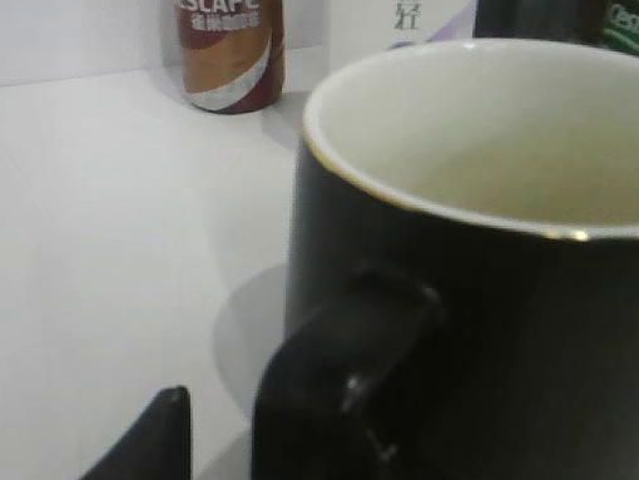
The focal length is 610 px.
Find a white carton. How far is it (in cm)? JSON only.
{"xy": [371, 19], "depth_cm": 23.2}
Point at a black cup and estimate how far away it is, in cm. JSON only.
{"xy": [449, 425], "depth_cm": 9.7}
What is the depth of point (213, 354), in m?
0.189
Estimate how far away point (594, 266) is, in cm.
8.0
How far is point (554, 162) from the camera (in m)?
0.136
